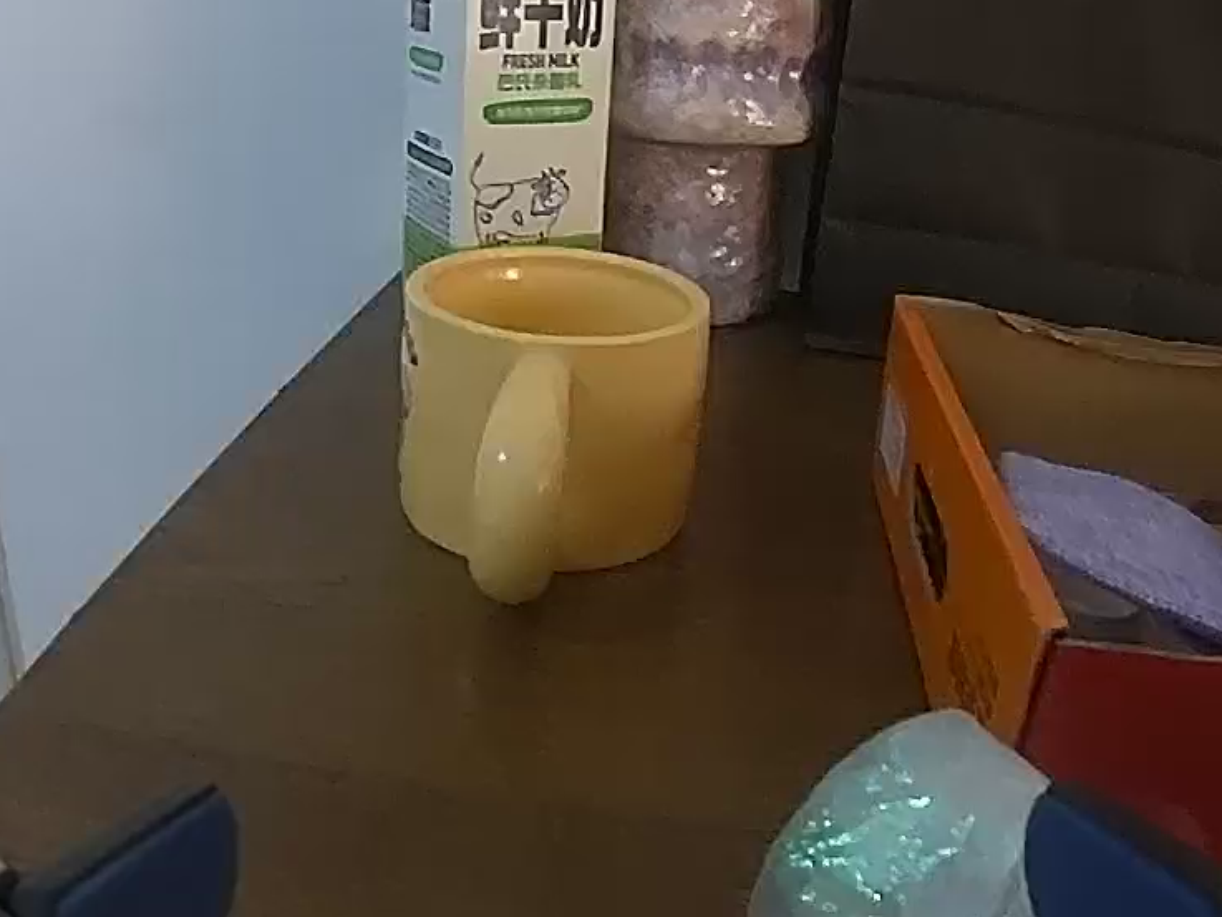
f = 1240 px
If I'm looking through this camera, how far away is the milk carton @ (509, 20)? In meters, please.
0.495 metres
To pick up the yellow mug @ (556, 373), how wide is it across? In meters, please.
0.092 metres
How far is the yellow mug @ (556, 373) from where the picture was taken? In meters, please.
0.339 metres
